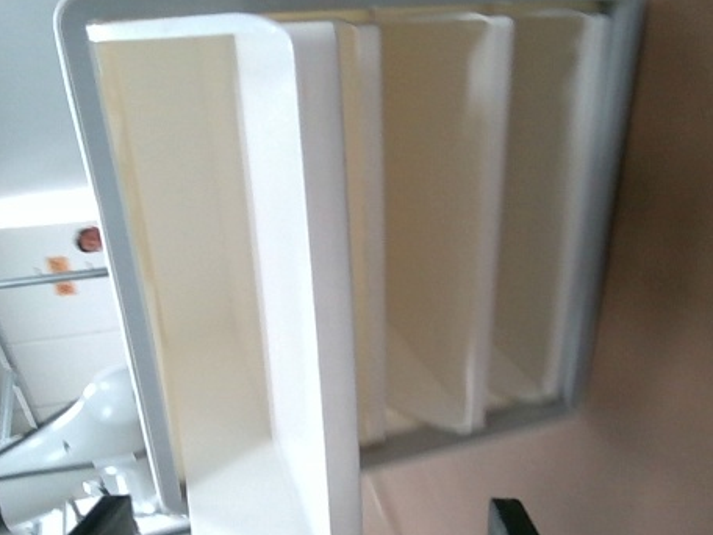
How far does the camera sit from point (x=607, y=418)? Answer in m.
0.400 m, roughly.
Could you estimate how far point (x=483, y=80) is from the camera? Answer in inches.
The camera is 12.7 in from point (x=483, y=80).
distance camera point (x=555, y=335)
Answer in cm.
Estimated at 41.4 cm.
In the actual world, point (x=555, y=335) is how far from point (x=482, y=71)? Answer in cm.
18.8 cm or so.
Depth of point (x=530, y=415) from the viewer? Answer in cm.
Around 42.5 cm.
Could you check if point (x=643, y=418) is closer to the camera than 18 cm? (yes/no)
No
